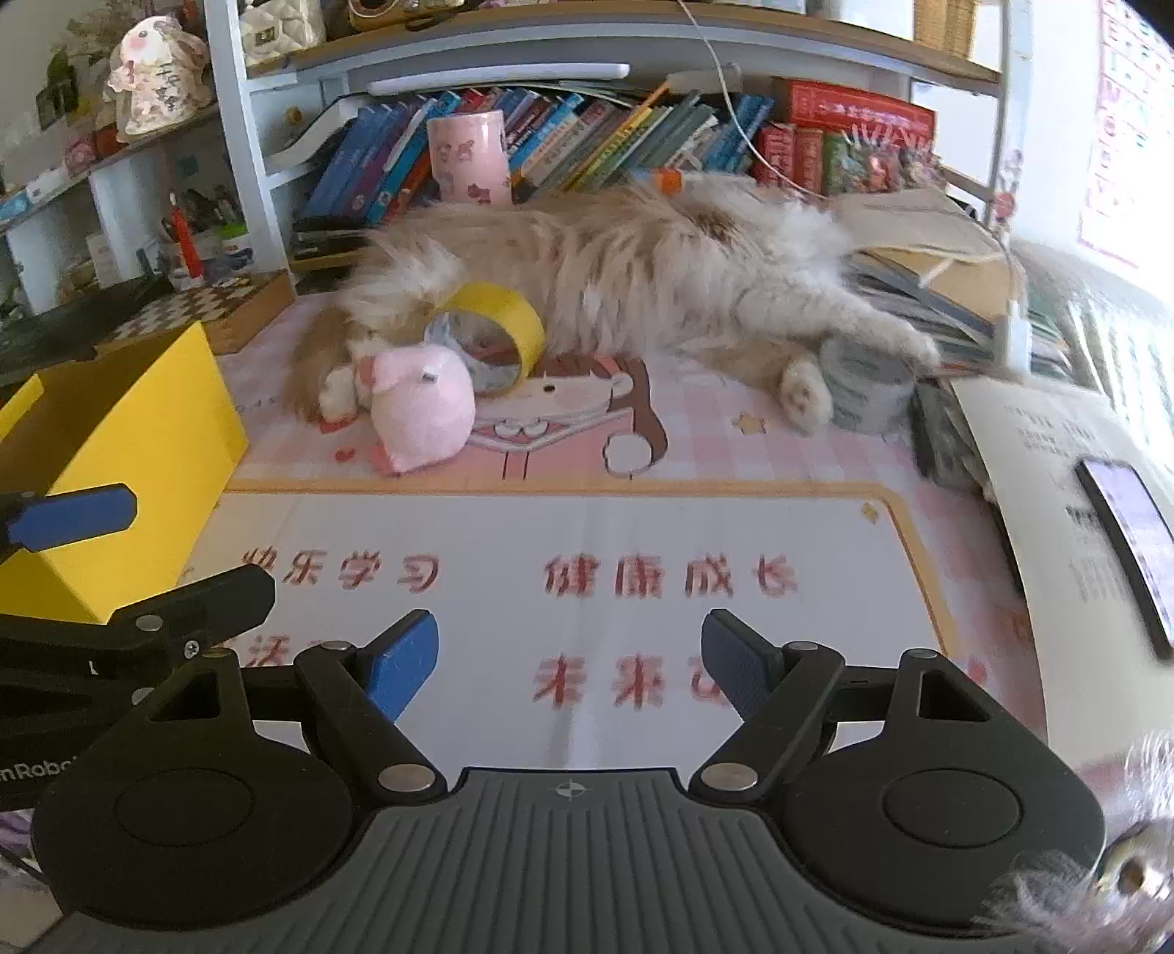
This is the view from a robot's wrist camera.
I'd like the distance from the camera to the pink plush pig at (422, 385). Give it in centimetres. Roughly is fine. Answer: around 32 cm
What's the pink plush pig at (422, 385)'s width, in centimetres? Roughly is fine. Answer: around 7 cm
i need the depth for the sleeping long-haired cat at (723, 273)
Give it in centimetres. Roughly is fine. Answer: around 42 cm
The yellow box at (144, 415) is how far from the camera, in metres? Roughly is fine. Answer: around 0.27 m
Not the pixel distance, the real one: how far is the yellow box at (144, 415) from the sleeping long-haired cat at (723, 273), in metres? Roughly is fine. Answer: around 0.44 m
